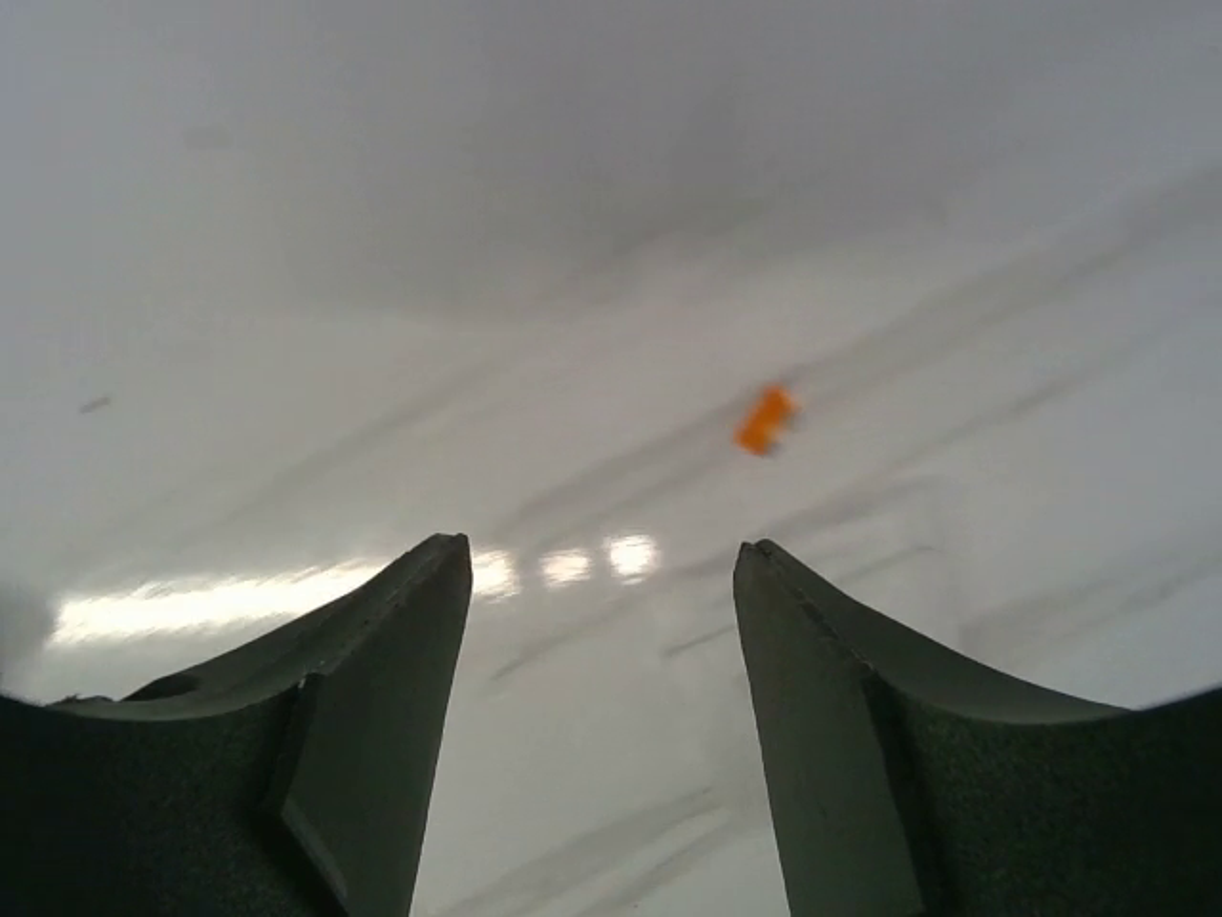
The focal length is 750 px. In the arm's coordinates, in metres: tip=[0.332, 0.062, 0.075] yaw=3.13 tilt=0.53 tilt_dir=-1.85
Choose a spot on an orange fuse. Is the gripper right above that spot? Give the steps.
Orange fuse: pixel (774, 409)
Going straight down, the gripper lands at: (562, 450)
Gap right in the picture ≈ 0.061 m
Gap up in the picture ≈ 0.008 m
Picture right, in the arm's axes = (cos(yaw), sin(yaw)) = (cos(3.13), sin(3.13)) = (-1.000, 0.012)
Picture up, in the arm's axes = (-sin(yaw), cos(yaw)) = (-0.012, -1.000)
Move = gap right · picture right + gap up · picture up = 0.061 · (-1.000, 0.012) + 0.008 · (-0.012, -1.000) = (-0.061, -0.007) m
Goal = tip + move = (0.332, 0.062) + (-0.061, -0.007) = (0.271, 0.055) m
Length of the move = √((-0.061)² + (-0.007)²) = 0.061 m
Lined up (within 0.02 m)? 0.061 ≥ 0.02, so no
